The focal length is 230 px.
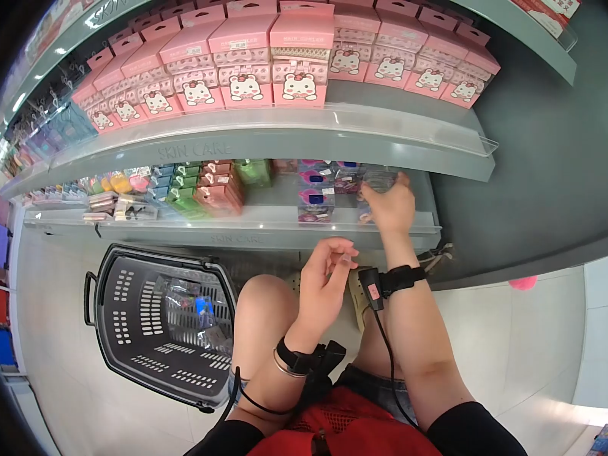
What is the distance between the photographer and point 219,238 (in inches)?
20.89

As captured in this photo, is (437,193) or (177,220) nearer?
(177,220)

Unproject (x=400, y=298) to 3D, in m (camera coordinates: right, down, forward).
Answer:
(0.147, 0.109, 0.325)

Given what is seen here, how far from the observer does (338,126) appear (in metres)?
0.31

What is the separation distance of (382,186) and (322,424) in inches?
18.12

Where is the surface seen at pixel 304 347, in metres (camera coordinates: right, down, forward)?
(-0.002, 0.165, 0.295)

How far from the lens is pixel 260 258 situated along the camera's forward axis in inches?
34.67

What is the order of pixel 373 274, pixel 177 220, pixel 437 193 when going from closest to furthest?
1. pixel 373 274
2. pixel 177 220
3. pixel 437 193

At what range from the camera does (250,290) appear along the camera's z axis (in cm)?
38.0

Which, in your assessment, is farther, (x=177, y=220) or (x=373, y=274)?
(x=177, y=220)

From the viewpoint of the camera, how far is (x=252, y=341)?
35.0 centimetres

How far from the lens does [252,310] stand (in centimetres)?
35.9

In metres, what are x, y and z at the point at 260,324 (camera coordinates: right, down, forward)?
(-0.073, 0.153, 0.349)

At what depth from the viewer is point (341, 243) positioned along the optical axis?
0.32 metres

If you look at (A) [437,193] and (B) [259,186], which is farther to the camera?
(A) [437,193]

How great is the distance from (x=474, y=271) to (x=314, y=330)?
45.5 cm

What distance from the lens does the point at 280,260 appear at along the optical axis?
33.96 inches

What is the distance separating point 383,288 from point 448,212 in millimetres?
373

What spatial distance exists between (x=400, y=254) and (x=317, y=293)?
0.482ft

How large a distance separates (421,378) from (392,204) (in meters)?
0.28

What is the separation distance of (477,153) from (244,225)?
49.9 centimetres

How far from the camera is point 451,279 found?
0.56m

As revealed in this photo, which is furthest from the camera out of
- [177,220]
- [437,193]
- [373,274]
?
[437,193]
